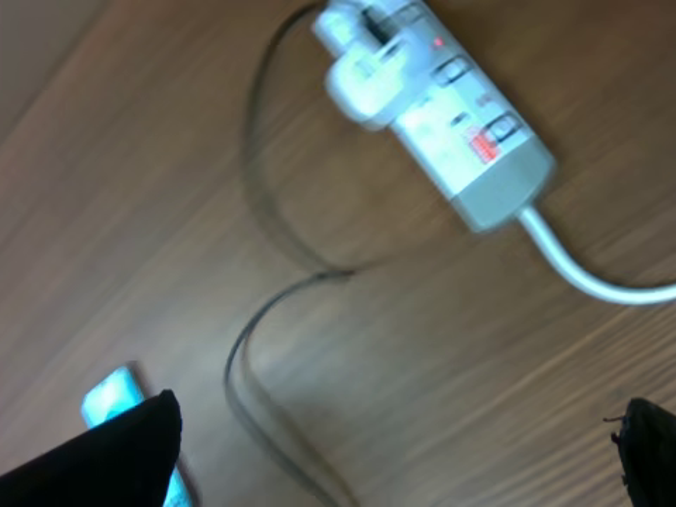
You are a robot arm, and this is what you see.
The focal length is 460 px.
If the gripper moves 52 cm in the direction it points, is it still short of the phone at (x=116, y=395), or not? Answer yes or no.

no

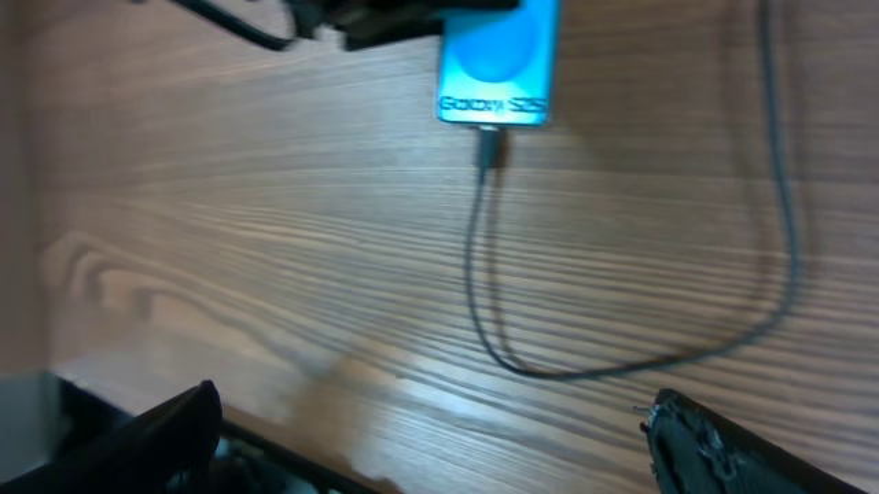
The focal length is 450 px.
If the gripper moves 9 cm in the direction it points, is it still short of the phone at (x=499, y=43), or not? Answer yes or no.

yes

